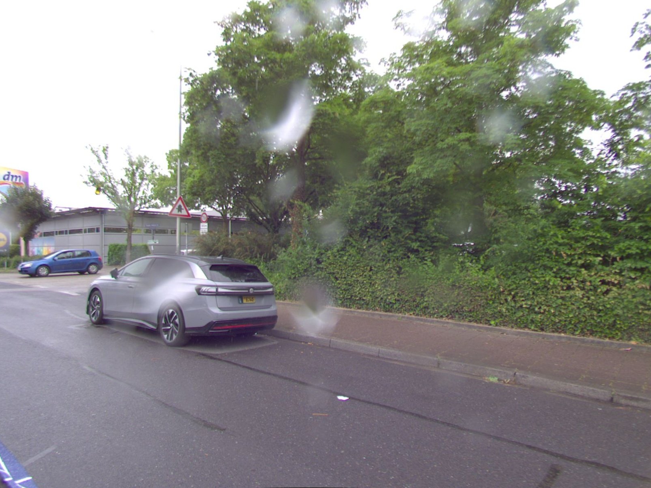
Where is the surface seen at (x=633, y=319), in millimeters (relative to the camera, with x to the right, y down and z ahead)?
(4701, 1115, 6360)

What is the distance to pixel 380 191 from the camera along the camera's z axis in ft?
31.9

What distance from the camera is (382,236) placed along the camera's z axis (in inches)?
374

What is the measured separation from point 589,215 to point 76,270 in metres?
24.6

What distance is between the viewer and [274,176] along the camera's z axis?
1825cm

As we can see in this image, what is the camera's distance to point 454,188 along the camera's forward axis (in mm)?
10004

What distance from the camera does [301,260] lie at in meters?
13.0

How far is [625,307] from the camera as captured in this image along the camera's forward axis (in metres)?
6.43

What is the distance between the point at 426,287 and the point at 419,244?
0.99 meters

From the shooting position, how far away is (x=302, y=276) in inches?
421

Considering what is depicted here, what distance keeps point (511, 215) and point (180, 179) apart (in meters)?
19.4

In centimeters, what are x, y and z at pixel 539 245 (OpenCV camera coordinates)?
(378, 2, 731)

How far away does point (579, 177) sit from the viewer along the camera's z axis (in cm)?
771

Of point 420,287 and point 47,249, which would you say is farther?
point 47,249

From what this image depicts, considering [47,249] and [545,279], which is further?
[47,249]

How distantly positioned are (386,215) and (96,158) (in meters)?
28.1

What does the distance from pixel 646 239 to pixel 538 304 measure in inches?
79.2

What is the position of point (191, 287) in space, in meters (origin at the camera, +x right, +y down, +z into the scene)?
(-2.19, 0.69, 6.54)

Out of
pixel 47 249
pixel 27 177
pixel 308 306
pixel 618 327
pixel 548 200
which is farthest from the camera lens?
pixel 47 249

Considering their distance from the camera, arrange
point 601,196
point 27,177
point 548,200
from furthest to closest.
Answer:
point 27,177, point 548,200, point 601,196

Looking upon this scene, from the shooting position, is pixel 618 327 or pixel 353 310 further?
pixel 353 310

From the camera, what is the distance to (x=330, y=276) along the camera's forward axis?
10039 mm

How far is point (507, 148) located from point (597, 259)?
2.78 meters
